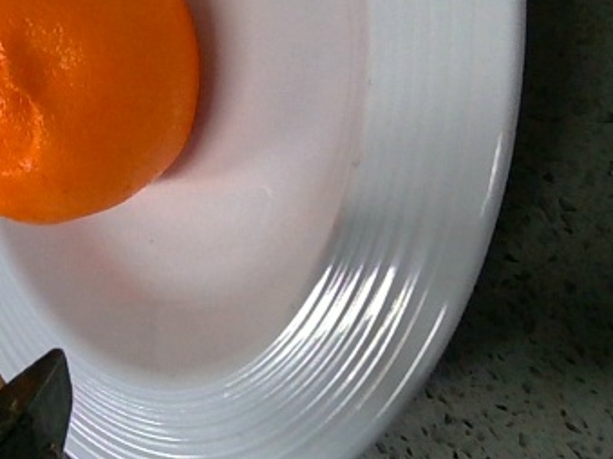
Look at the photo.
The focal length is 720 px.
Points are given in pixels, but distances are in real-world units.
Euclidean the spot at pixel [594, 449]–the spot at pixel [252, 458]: 6.8 cm
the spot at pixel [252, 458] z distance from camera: 15.3 cm
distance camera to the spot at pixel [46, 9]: 14.8 cm
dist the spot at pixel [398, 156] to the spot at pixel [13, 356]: 15.3 cm
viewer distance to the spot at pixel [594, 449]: 13.8 cm
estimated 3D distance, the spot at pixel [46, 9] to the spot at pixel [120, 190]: 4.4 cm
